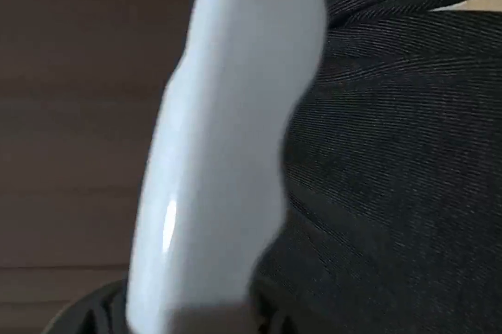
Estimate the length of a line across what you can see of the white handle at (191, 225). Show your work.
Real span ~ 2.6 cm
Endpoints: (138, 214), (270, 243)
Apparent span = sqrt((270 - 138)**2 + (243 - 214)**2) = 135 px
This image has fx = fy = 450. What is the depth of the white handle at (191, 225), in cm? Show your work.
Depth = focal length * real span / apparent span = 450 * 2.6 / 135 = 8.7 cm
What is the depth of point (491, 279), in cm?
14.5
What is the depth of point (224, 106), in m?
0.081
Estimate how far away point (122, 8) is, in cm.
106.5
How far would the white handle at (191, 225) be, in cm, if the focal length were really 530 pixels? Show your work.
Depth = focal length * real span / apparent span = 530 * 2.6 / 135 = 10.2 cm
